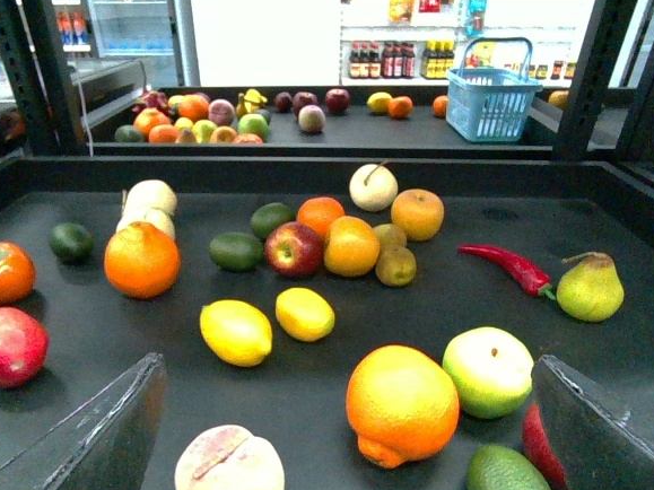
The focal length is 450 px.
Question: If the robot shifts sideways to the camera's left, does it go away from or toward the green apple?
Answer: Away from.

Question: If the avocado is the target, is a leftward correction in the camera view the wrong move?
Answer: Yes.

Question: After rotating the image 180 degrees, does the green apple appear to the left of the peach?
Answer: Yes.

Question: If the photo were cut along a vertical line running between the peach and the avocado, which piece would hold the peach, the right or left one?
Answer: Left.

